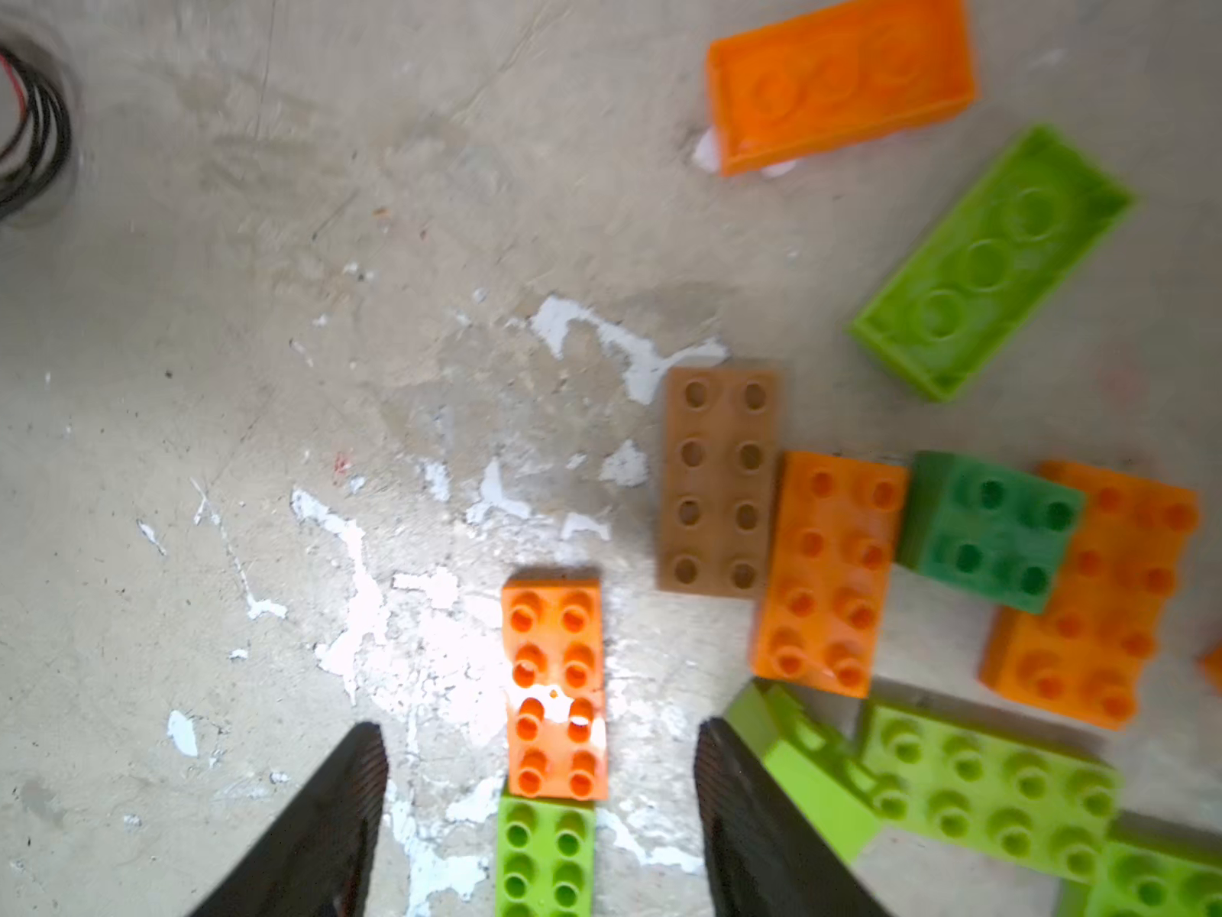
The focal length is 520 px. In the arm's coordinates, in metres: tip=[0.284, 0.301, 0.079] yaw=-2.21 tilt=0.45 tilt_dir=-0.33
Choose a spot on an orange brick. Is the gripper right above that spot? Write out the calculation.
Orange brick: at (553, 686)
Going straight down, the gripper lands at: (569, 624)
Offset right in the image ≈ -0.005 m
Offset up in the image ≈ -0.020 m
Image right, in the arm's axes = (cos(yaw), sin(yaw)) = (cos(-2.21), sin(-2.21)) = (-0.597, -0.803)
Image up, in the arm's axes = (-sin(yaw), cos(yaw)) = (0.803, -0.597)
Move = offset right · image right + offset up · image up = -0.005 · (-0.597, -0.803) + (-0.020) · (0.803, -0.597) = (-0.013, 0.016) m
New position = tip + move = (0.284, 0.301) + (-0.013, 0.016) = (0.271, 0.317) m
Length of the move = √((-0.013)² + 0.016²) = 0.021 m
Lined up (within 0.02 m)? 0.021 ≥ 0.02, so no
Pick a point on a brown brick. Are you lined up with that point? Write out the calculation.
Brown brick: at (717, 482)
Going straight down, the gripper lands at: (569, 624)
Offset right in the image ≈ 0.043 m
Offset up in the image ≈ 0.041 m
Image right, in the arm's axes = (cos(yaw), sin(yaw)) = (cos(-2.21), sin(-2.21)) = (-0.597, -0.803)
Image up, in the arm's axes = (-sin(yaw), cos(yaw)) = (0.803, -0.597)
Move = offset right · image right + offset up · image up = 0.043 · (-0.597, -0.803) + 0.041 · (0.803, -0.597) = (0.007, -0.059) m
New position = tip + move = (0.284, 0.301) + (0.007, -0.059) = (0.291, 0.242) m
Length of the move = √(0.007² + (-0.059)²) = 0.059 m
Lined up (within 0.02 m)? 0.059 ≥ 0.02, so no
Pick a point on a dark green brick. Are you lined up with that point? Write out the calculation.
Dark green brick: at (994, 526)
Going straight down, the gripper lands at: (569, 624)
Offset right in the image ≈ 0.111 m
Offset up in the image ≈ 0.032 m
Image right, in the arm's axes = (cos(yaw), sin(yaw)) = (cos(-2.21), sin(-2.21)) = (-0.597, -0.803)
Image up, in the arm's axes = (-sin(yaw), cos(yaw)) = (0.803, -0.597)
Move = offset right · image right + offset up · image up = 0.111 · (-0.597, -0.803) + 0.032 · (0.803, -0.597) = (-0.041, -0.108) m
New position = tip + move = (0.284, 0.301) + (-0.041, -0.108) = (0.243, 0.193) m
Length of the move = √((-0.041)² + (-0.108)²) = 0.116 m
Lined up (within 0.02 m)? 0.116 ≥ 0.02, so no
